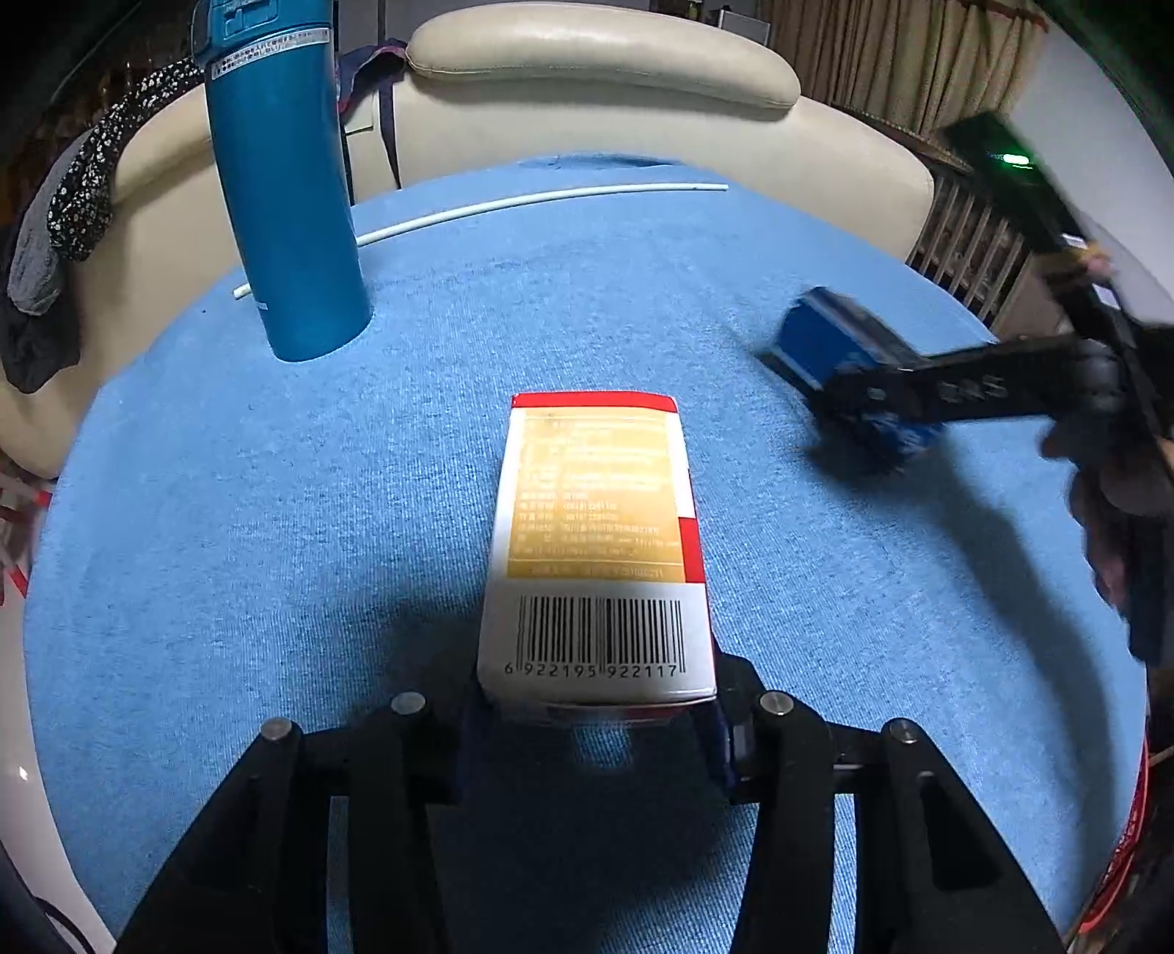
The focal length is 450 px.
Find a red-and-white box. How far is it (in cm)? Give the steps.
Position in the image: (599, 543)
Edge pixels: (489, 556), (701, 556)
Apparent span = 701 - 489 = 212 px
True span ~ 4.5 cm
Depth = focal length * true span / apparent span = 450 * 4.5 / 212 = 9.6 cm
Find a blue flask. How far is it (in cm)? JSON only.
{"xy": [287, 183], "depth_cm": 12.8}
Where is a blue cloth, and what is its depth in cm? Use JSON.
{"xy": [293, 514], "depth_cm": 14.6}
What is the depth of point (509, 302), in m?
0.23
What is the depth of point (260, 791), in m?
0.05
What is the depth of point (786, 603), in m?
0.14
